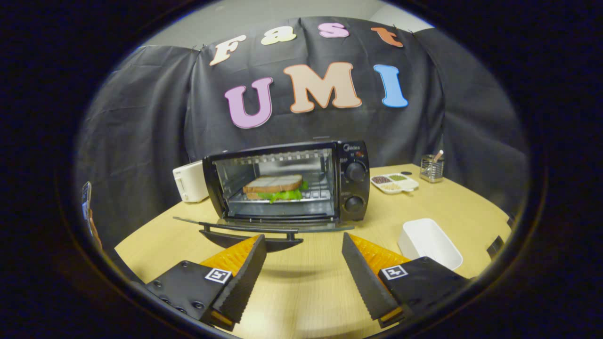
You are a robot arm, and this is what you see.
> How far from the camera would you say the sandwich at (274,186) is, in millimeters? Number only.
332
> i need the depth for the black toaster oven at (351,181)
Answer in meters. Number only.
0.287
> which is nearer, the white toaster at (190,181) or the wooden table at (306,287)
wooden table
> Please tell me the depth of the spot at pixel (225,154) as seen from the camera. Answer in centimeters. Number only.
30.3
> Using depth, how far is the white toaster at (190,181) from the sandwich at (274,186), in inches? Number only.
16.9
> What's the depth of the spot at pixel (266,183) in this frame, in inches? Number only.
13.8
